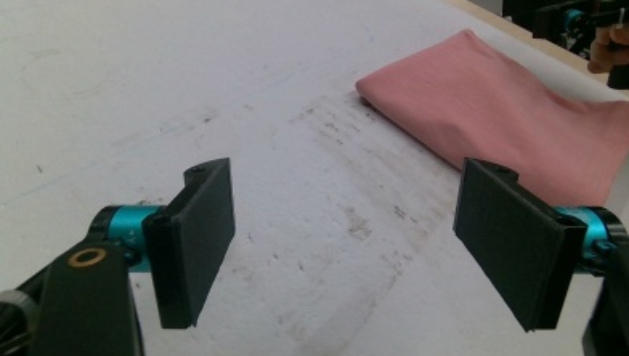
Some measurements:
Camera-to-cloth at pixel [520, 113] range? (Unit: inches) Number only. 10.9
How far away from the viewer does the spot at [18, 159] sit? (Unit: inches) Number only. 7.2
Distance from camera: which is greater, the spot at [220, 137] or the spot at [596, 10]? spot at [596, 10]
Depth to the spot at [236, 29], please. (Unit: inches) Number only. 12.5
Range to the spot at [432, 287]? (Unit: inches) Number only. 7.3
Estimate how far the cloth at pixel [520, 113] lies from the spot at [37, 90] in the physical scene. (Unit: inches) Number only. 13.6
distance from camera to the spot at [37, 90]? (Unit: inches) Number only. 8.6
